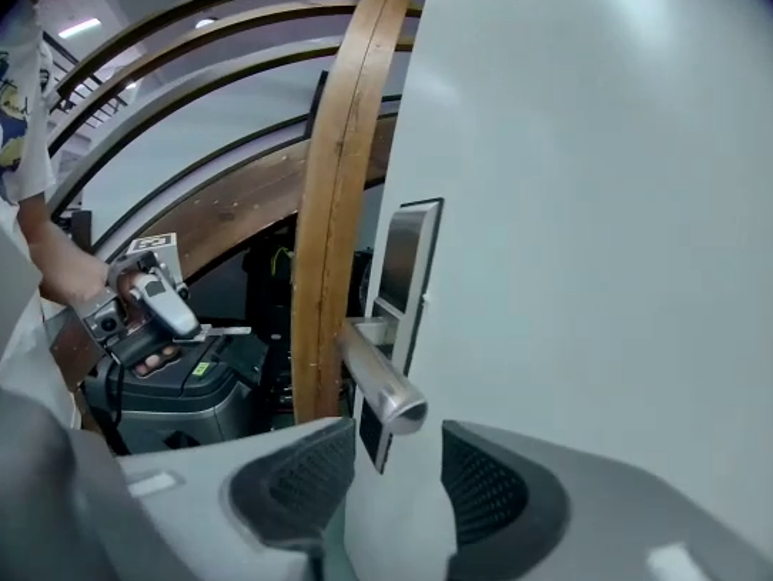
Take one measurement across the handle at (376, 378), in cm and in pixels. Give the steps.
Actual size ≈ 2.3 cm
Endpoints: (362, 392), (391, 365)
Size in pixels = √((391 − 362)² + (392 − 365)²) = 40 px
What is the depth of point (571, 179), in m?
0.07
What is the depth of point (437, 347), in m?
0.16
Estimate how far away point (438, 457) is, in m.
0.15
